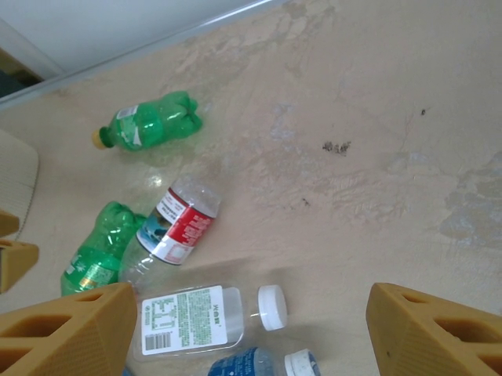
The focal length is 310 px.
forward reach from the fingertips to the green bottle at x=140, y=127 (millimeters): 325
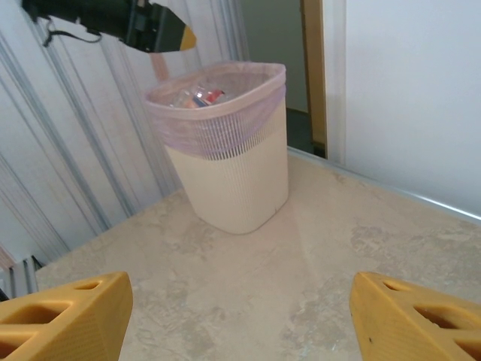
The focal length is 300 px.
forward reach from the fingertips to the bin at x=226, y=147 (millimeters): 415
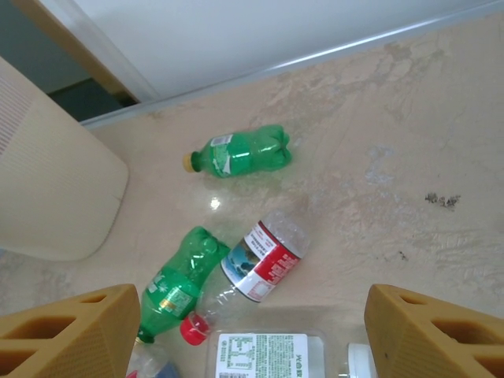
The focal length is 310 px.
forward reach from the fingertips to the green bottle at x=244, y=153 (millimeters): 319
